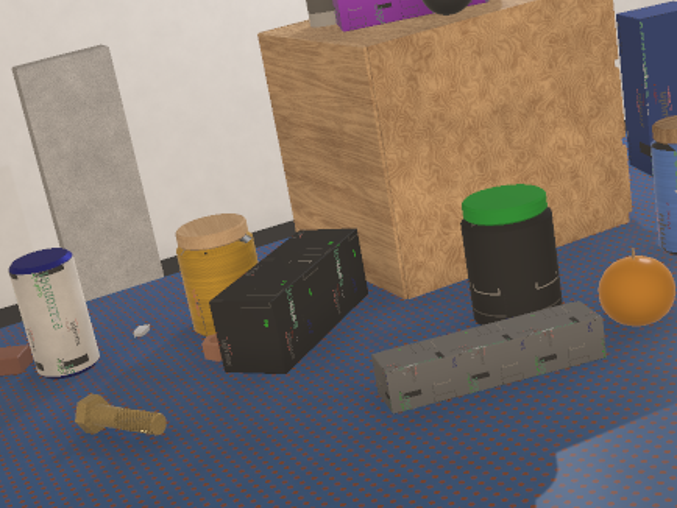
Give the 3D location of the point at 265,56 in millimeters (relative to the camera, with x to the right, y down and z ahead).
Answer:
(-84, -226, 1416)

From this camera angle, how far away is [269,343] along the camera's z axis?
1.136 meters

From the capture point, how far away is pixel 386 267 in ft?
4.233

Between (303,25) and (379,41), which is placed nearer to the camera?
(379,41)

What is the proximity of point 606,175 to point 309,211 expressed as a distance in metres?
0.335

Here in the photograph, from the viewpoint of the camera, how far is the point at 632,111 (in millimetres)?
1534

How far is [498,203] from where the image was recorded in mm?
1122

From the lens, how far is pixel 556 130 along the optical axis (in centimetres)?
130.7

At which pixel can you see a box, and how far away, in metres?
(289, 301), 1.149 metres

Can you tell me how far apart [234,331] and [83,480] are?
21.8cm

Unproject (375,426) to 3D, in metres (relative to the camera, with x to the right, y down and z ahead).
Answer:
(0.031, 0.143, 1.010)

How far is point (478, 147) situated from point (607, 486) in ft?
1.615

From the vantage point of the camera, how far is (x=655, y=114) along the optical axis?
1.494m

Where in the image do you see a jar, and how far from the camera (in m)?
(510, 253), 1.112 m

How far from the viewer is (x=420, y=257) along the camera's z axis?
4.154 ft

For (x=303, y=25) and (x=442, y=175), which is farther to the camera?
(x=303, y=25)

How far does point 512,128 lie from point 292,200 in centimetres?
30.9

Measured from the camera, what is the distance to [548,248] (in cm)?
112.6
